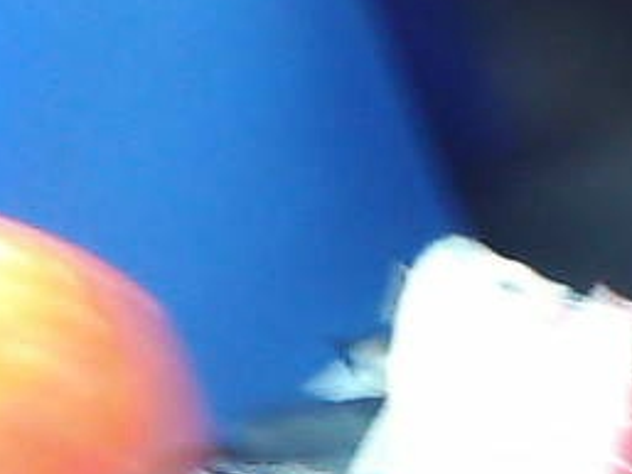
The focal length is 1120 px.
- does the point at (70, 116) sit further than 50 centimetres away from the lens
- Yes
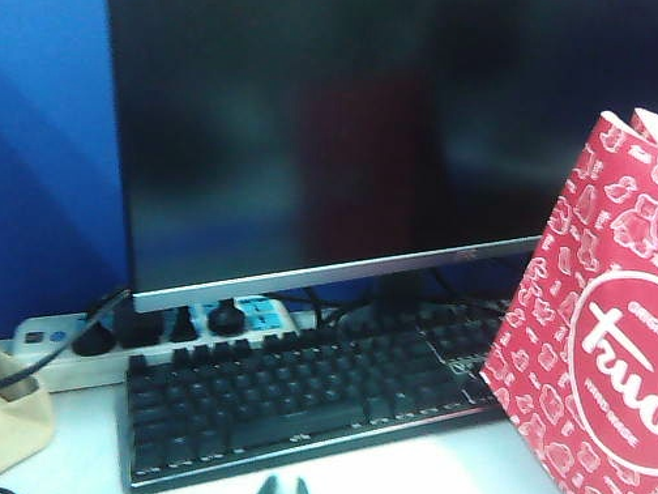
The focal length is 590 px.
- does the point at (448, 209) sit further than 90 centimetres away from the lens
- No
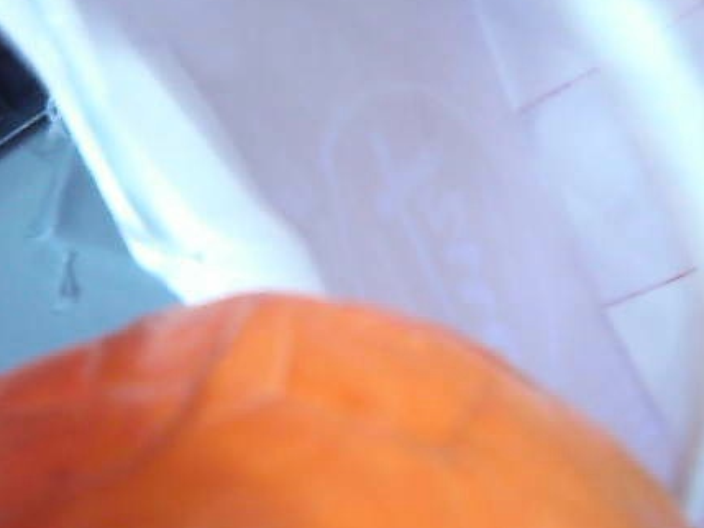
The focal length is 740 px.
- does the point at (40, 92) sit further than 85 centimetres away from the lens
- No
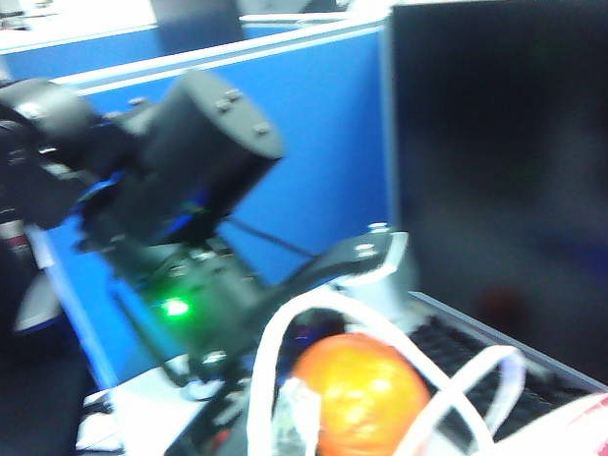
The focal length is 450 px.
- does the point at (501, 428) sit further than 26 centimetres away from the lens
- Yes
